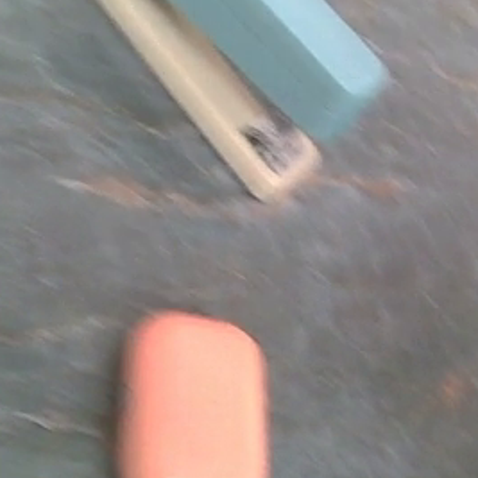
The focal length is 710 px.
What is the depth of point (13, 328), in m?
0.201
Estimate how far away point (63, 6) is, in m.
0.269
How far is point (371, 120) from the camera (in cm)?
36.5
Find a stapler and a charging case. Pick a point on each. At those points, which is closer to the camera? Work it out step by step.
Stapler: at (204, 8), depth: about 25.7 cm
Charging case: at (192, 412), depth: about 20.2 cm
Compare the depths: 20.2 < 25.7
Answer: charging case
